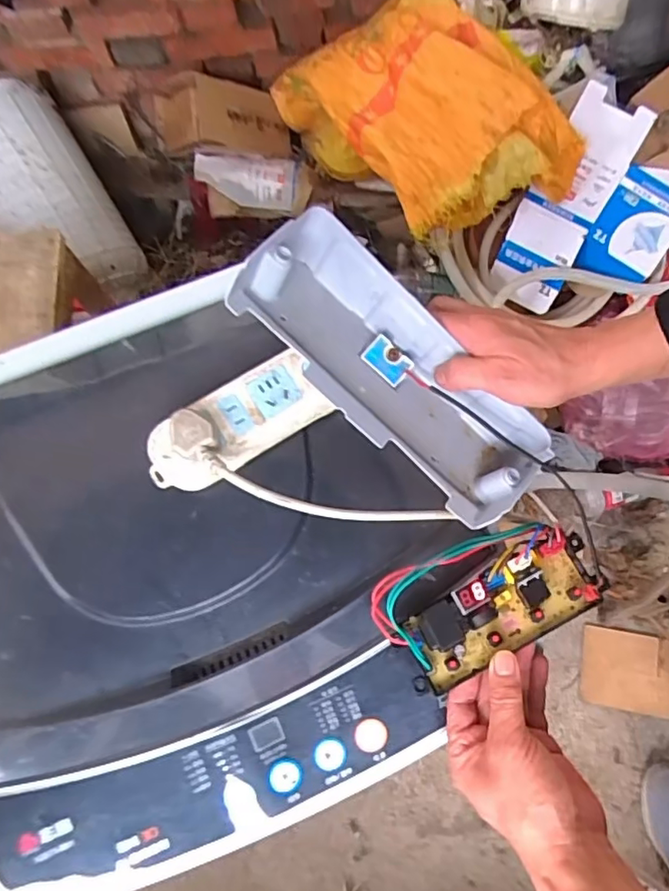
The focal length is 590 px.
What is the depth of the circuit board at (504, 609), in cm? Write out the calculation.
Edge pixels: (416, 652), (583, 554)
Actual size ≈ 14.0 cm
Size in pixels = √((583 − 416)² + (652 − 554)²) = 194 px
Distance = focal length × actual size / size in pixels = 590 × 14.0 / 194 = 42.6 cm
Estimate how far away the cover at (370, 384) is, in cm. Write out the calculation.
Edge pixels: (260, 244), (518, 502)
Actual size ≈ 27.2 cm
Size in pixels = √((518 − 260)² + (502 − 244)²) = 365 px
Distance = focal length × actual size / size in pixels = 590 × 27.2 / 365 = 44.0 cm
